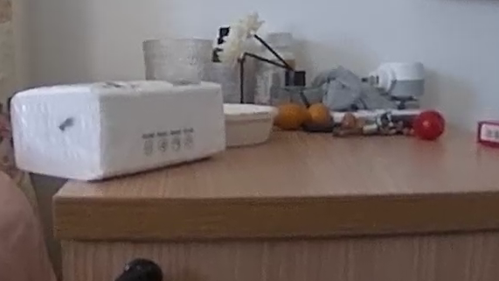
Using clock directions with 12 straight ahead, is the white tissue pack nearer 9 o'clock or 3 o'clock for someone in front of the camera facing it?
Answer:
3 o'clock.
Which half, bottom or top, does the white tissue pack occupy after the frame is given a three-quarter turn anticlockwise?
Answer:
Top.
